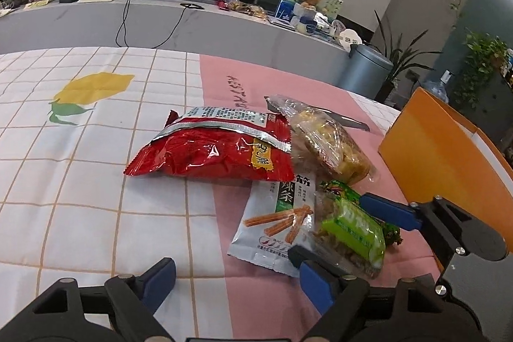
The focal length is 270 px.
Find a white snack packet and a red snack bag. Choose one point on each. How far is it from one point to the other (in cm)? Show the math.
White snack packet: pixel (278, 219), depth ~ 19.6 cm
Red snack bag: pixel (210, 141), depth ~ 19.3 cm
Difference in the image plane ~ 7.6 cm
Depth difference = 19.6 - 19.3 = 0.3 cm
Total distance = sqrt(difference in the image plane**2 + depth difference**2) = sqrt(7.6**2 + 0.3**2) = 7.6 cm
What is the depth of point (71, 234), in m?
0.156
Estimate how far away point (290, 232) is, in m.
0.191
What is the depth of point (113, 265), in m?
0.154
